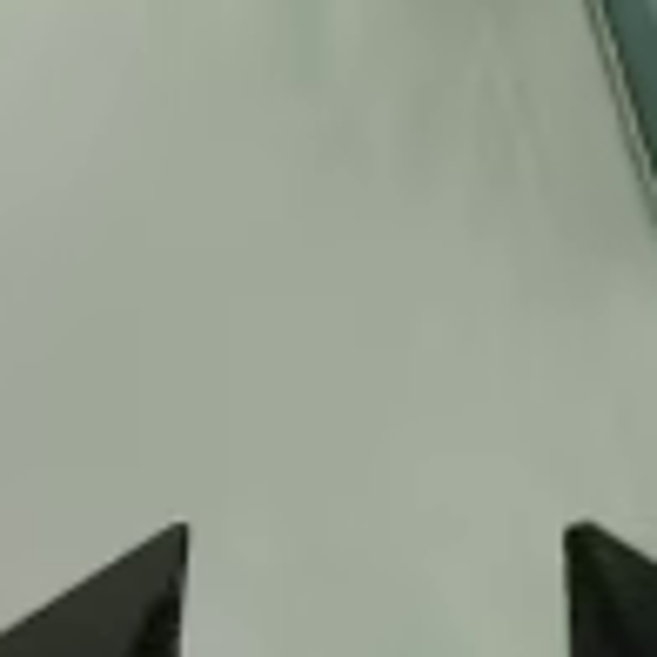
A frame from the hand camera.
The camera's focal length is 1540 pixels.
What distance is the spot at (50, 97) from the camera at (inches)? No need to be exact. The spot at (50, 97) sits about 13 in away.
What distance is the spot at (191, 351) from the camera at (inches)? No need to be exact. The spot at (191, 351) sits about 13 in away.
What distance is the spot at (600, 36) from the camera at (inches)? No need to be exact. The spot at (600, 36) sits about 10 in away.
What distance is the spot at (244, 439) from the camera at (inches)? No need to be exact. The spot at (244, 439) sits about 12 in away.
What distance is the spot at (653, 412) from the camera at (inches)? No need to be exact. The spot at (653, 412) sits about 10 in away.
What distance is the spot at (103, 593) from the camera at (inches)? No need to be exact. The spot at (103, 593) sits about 7 in away.
